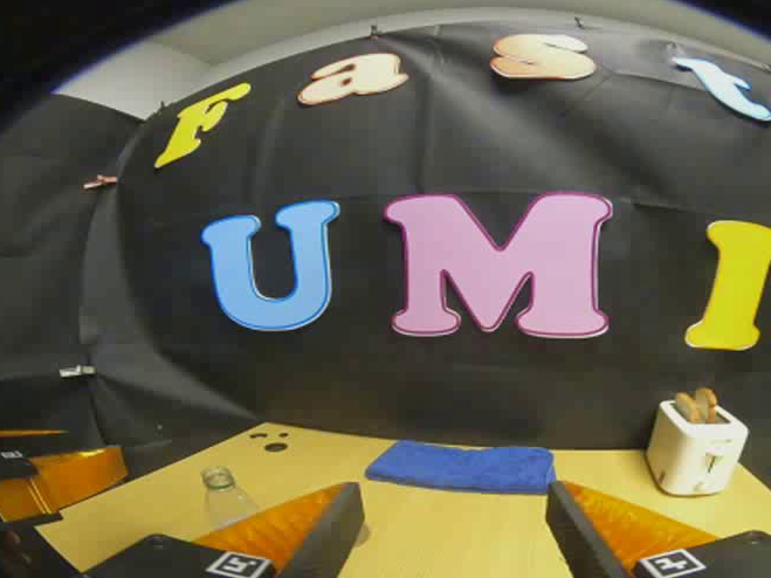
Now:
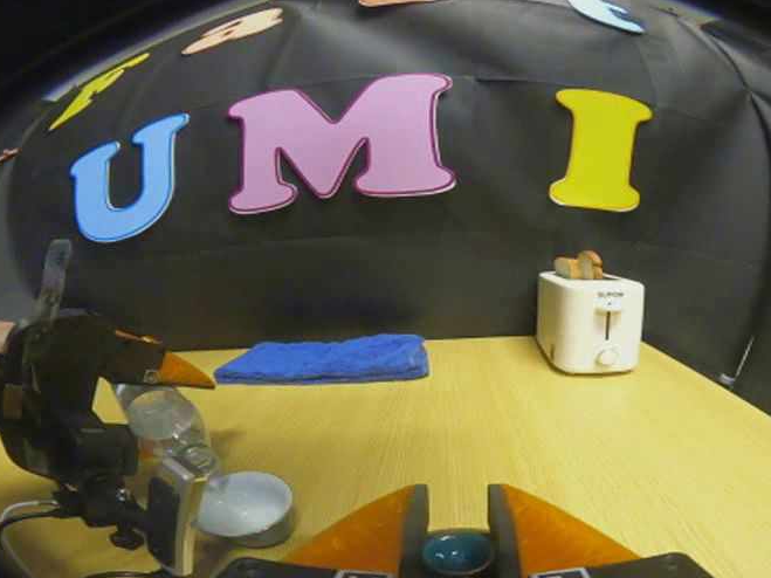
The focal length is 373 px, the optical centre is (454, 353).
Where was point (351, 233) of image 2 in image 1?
[505, 364]
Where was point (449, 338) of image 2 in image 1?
[571, 449]
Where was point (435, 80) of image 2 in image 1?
[597, 204]
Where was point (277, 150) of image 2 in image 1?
[442, 272]
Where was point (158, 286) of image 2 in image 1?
[302, 370]
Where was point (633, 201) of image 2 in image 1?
[753, 340]
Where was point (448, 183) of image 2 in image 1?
[601, 327]
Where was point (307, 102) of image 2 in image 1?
[469, 217]
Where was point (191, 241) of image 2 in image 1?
[342, 340]
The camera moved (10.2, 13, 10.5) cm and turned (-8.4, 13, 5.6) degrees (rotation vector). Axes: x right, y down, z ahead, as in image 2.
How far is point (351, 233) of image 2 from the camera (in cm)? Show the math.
In image 1: (505, 364)
Lens distortion: too large to triangulate
Depth by eye ≈ 57.1 cm
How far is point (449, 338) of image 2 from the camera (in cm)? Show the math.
In image 1: (571, 449)
Lens distortion: too large to triangulate
Depth by eye ≈ 69.5 cm
